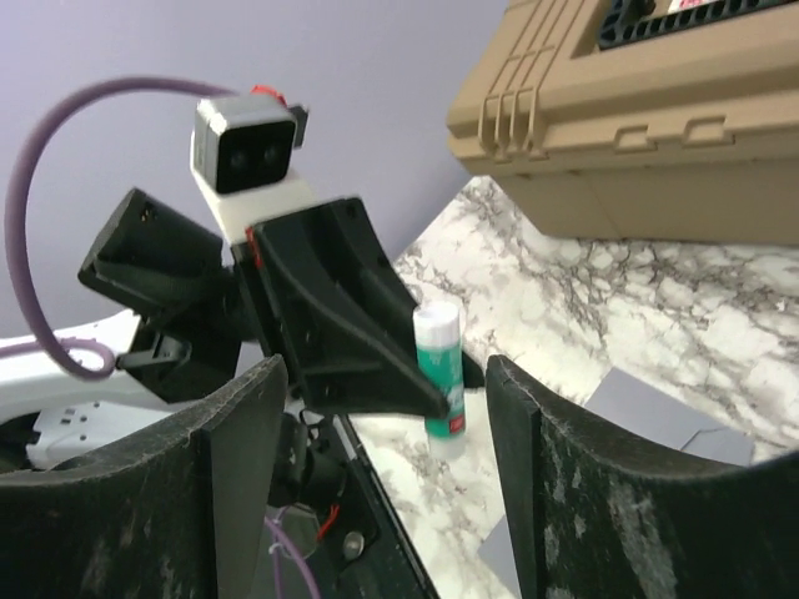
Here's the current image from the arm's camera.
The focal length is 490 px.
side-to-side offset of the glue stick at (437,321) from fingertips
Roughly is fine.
20 mm right
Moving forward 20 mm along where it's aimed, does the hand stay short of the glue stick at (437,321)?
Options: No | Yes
Yes
